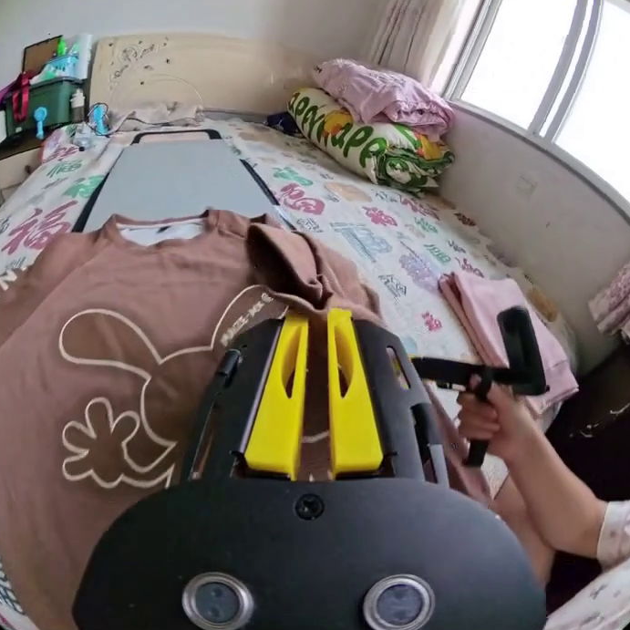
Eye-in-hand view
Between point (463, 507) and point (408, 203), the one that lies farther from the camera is point (408, 203).
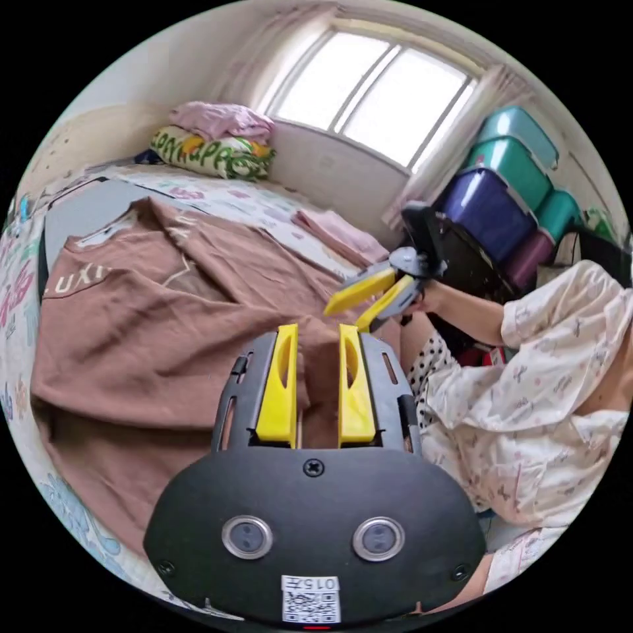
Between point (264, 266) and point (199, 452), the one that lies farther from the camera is point (264, 266).
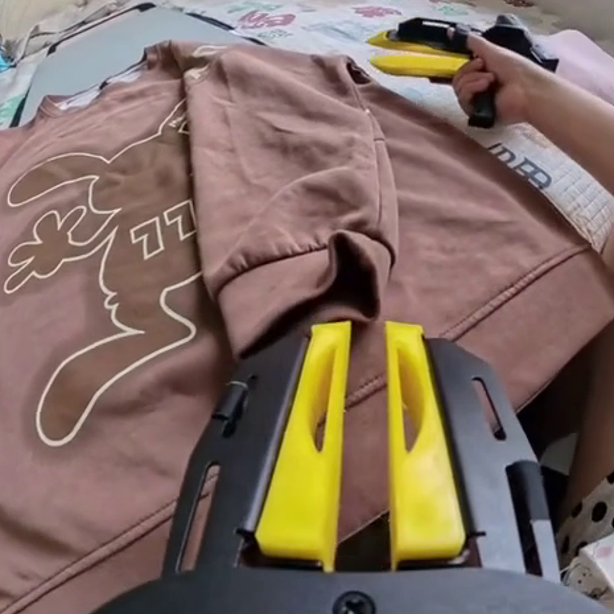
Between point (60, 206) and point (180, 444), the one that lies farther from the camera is point (60, 206).
